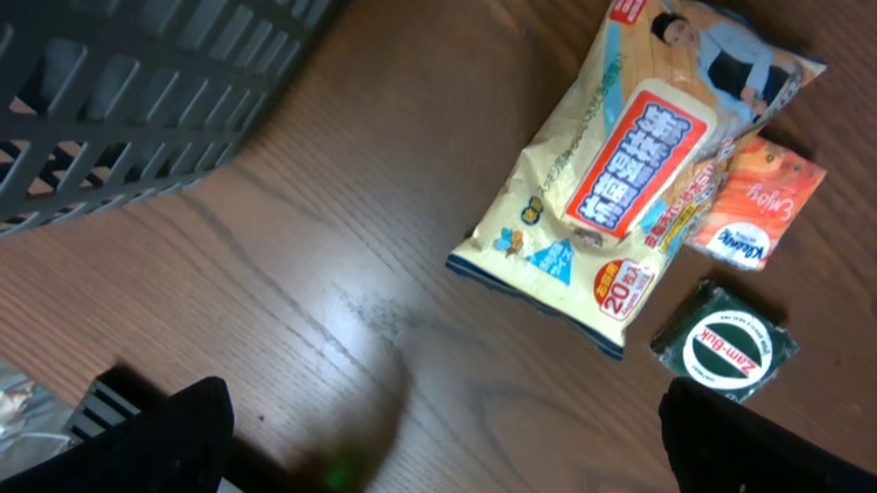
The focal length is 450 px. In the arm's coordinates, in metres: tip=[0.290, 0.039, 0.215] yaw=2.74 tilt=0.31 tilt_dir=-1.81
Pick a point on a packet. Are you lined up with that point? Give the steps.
Packet: at (772, 184)
Where the gripper would land: (455, 255)
Gap right in the image: about 0.189 m
Gap up in the image: about 0.048 m
Image right, in the arm's axes = (cos(yaw), sin(yaw)) = (cos(2.74), sin(2.74)) = (-0.920, 0.391)
Image up, in the arm's axes = (-sin(yaw), cos(yaw)) = (-0.391, -0.920)
Move = gap right * image right + gap up * image up = 0.189 * (-0.920, 0.391) + 0.048 * (-0.391, -0.920) = (-0.193, 0.030) m
Target = tip + move = (0.290, 0.039) + (-0.193, 0.030) = (0.097, 0.069) m
Length of the move = sqrt((-0.193)^2 + 0.030^2) = 0.195 m
Lined up (within 0.02 m)? 0.195 >= 0.02, so no
